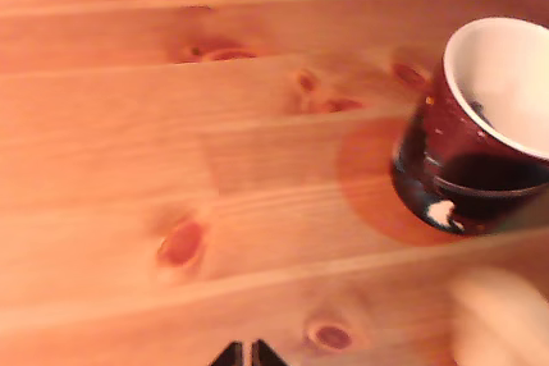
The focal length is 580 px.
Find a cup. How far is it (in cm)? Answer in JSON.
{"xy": [518, 108], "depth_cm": 30.4}
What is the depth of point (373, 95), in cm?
35.0
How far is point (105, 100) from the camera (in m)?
0.320
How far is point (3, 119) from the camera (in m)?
0.304
